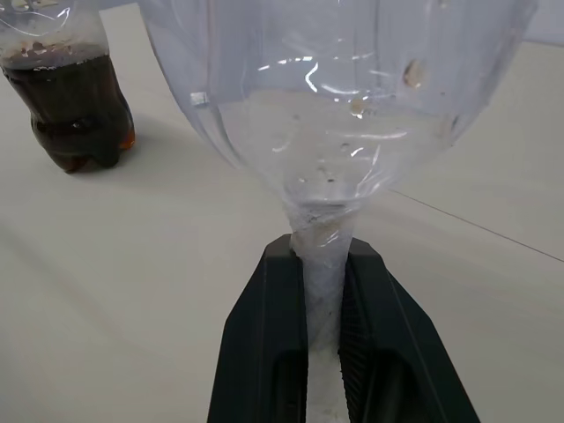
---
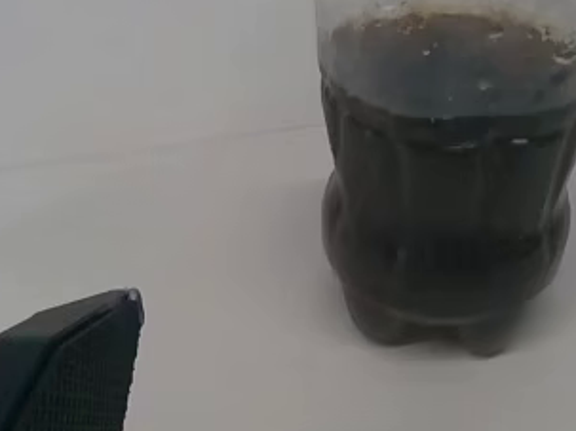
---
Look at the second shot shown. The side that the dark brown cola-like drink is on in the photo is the right.
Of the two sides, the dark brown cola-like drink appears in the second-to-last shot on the left.
